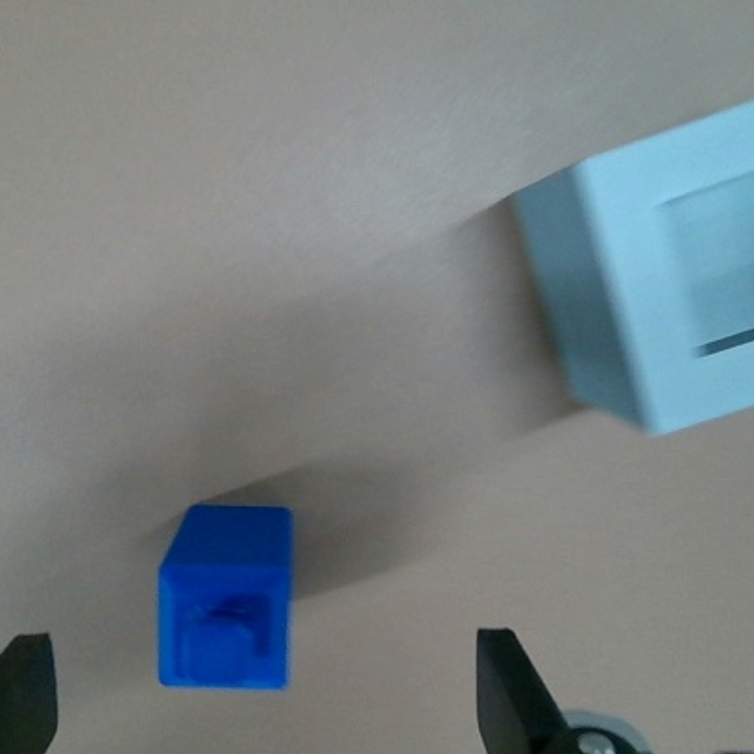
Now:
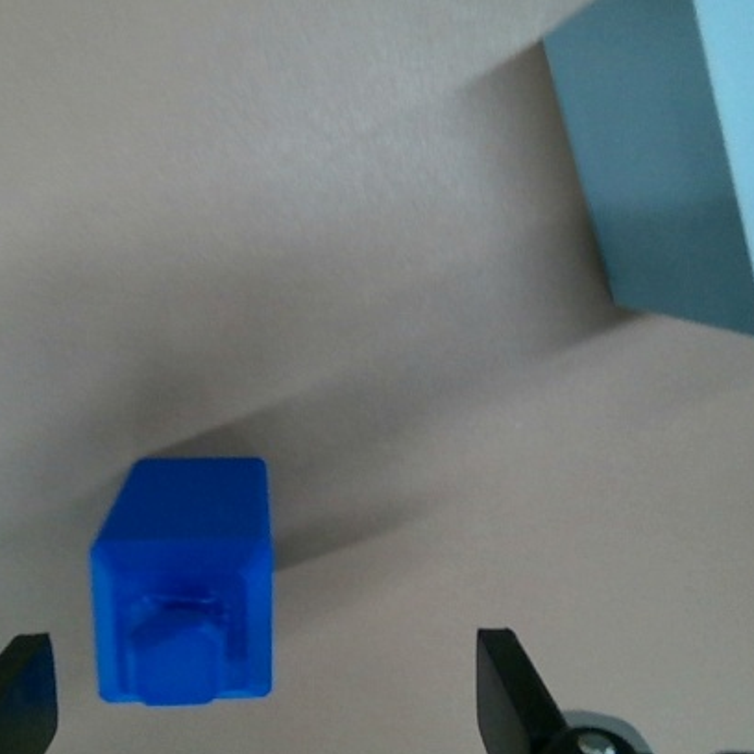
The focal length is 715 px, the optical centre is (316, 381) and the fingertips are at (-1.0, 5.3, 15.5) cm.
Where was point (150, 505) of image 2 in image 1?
[202, 540]
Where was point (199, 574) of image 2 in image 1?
[237, 592]
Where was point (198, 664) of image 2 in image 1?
[234, 657]
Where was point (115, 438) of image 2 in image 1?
[173, 488]
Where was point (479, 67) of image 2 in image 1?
[464, 215]
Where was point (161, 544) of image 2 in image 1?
[210, 568]
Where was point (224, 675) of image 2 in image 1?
[252, 667]
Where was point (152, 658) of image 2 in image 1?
[201, 652]
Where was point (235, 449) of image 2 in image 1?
[268, 500]
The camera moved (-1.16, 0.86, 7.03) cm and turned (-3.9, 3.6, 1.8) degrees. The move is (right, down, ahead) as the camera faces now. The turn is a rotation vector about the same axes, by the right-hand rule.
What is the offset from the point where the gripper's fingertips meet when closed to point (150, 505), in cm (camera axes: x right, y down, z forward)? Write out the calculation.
Match in image 1: (202, 540)
Lens distortion: small, but there's too little parallax to triangulate reliably
Depth by eye ≈ 20.5 cm
Right of the camera = (x - centre x) * depth / focal length = (150 - 316) * 20.5 / 715 = -4.8 cm
Down from the camera = (y - centre y) * depth / focal length = (505 - 381) * 20.5 / 715 = 3.6 cm
From the fingertips = (right, down, depth) - fingertips = (-4.8, 3.6, 20.5) - (-1.0, 5.3, 15.5) = (-3.8, -1.7, 5.0) cm
Between the fingers? no
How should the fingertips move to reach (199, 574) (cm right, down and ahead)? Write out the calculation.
Match in image 1: (237, 592)
Lens distortion: small
Corrected for the turn = (237, 592) rotated by (3.9, -3.6, -1.8) degrees = (199, 545)
Parallax in y = 545 - 574 = -29 px
Pixels from centre = 545 - 381 = 164 px
Depth = (focal length * move down - pixels from centre * move ahead) / parallax = (715 * 0.86 - 164 * 7.03) / (-29) = (614.9 - 1152.92) / (-29) = -538.02 / (-29) = 18.6 cm
Right of the camera = (x - centre x) * depth / focal length = (199 - 316) * 18.6 / 715 = -3.0 cm
Down from the camera = (y - centre y) * depth / focal length = (574 - 381) * 18.6 / 715 = 5.0 cm
From the fingertips = (right, down, depth) - fingertips = (-3.0, 5.0, 18.6) - (-1.0, 5.3, 15.5) = (-2.0, -0.3, 3.1) cm
Between the fingers? no
